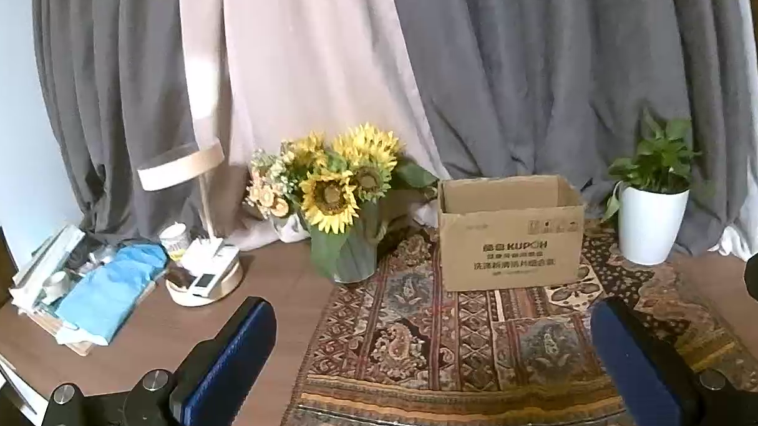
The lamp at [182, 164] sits 539 mm from the camera.
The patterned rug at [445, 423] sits 390 mm from the camera.
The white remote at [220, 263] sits 672 mm from the camera.
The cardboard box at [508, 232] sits 579 mm from the camera.
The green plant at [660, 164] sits 590 mm from the camera.
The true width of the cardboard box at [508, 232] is 228 mm.
